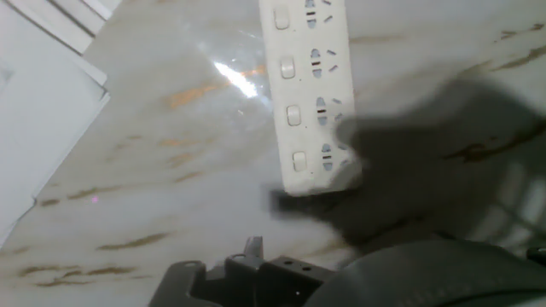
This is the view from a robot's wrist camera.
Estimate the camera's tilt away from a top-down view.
~7°

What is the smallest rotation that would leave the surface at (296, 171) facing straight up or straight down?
~7°

